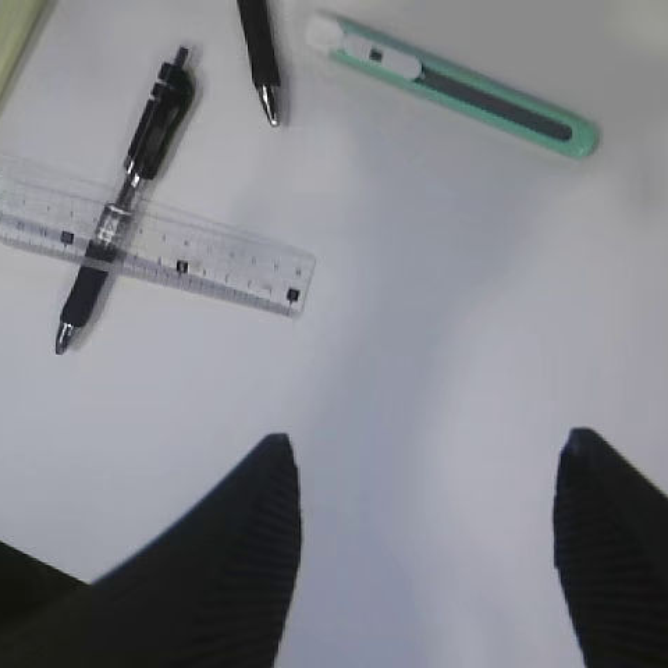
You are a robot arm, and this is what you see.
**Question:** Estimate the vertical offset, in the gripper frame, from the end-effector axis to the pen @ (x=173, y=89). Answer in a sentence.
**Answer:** Go 37 millimetres up.

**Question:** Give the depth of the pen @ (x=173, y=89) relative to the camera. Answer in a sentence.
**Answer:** Its depth is about 294 millimetres.

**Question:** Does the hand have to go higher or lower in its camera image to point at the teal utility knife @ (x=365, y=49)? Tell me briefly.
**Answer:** Looks like up.

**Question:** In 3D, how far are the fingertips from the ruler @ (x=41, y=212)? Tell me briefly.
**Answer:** 269 millimetres in a straight line.

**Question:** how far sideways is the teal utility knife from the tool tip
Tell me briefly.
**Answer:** 20 millimetres left.

